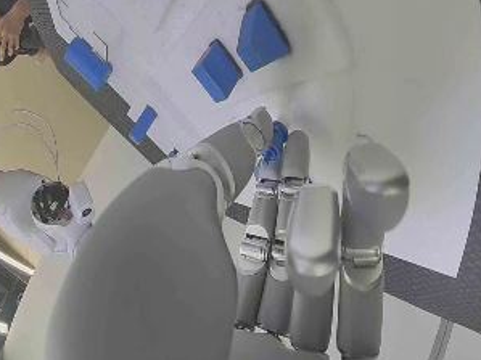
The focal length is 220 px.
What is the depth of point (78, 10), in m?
0.140
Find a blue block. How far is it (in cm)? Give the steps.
Position in the image: (263, 40)
Edge pixels: (244, 15), (271, 62)
Size in the image = sqrt((271 - 244)**2 + (62 - 15)**2) = 54 px
Real size ~ 2.0 cm
Distance = focal length * real size / size in the image = 220 * 2.0 / 54 = 8.1 cm
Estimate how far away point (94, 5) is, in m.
0.143
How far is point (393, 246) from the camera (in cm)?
15.3
